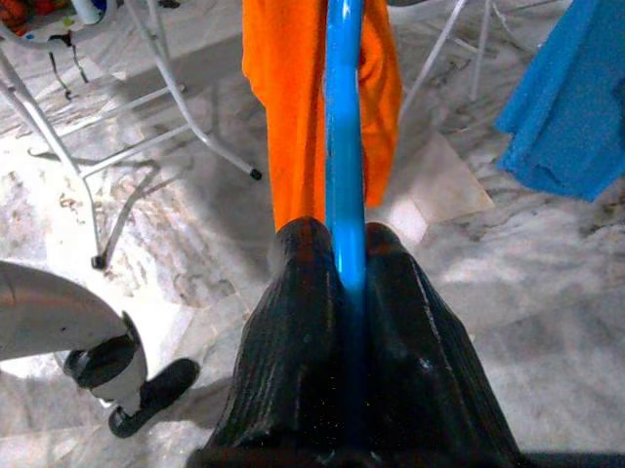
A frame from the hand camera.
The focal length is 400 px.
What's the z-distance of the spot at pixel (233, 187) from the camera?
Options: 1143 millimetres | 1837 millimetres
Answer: 1143 millimetres
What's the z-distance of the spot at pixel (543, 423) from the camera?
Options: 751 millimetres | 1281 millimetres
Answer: 751 millimetres
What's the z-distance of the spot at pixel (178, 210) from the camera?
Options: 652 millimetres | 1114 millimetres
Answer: 1114 millimetres
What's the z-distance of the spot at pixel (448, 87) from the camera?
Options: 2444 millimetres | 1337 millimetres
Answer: 1337 millimetres
